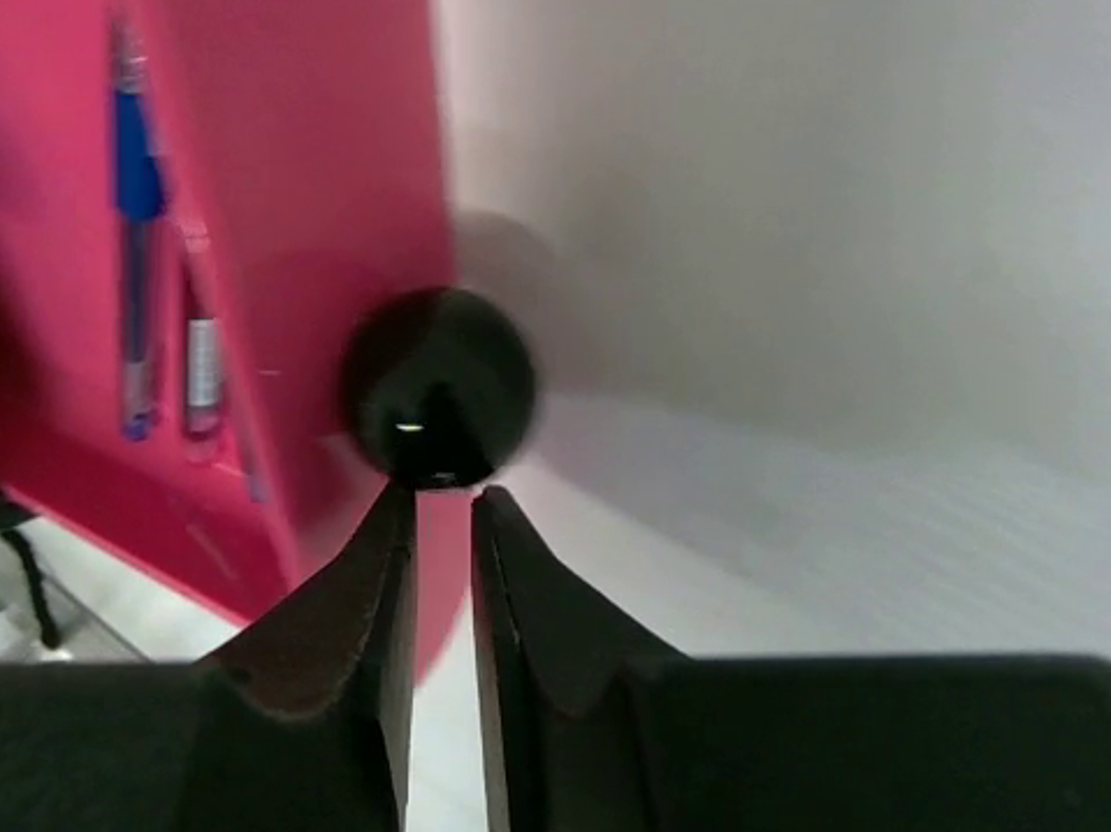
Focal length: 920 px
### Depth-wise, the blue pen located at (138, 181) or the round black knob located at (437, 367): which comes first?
The round black knob.

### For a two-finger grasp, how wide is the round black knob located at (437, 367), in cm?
Approx. 2.6cm.

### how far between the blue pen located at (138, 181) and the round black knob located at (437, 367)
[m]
Approx. 0.078m.

